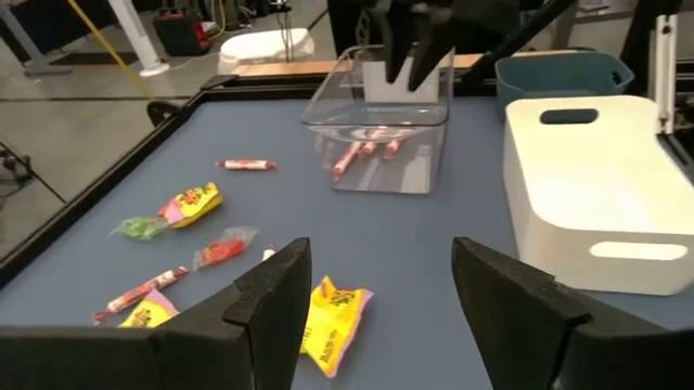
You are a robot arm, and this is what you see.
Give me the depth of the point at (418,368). Its depth is about 266 mm.
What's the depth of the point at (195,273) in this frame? Approximately 367 mm.
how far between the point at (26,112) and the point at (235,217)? Around 4096 mm, point to point.
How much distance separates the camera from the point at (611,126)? Looks like 369 mm.
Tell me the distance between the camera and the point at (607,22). The depth is 2031 mm.
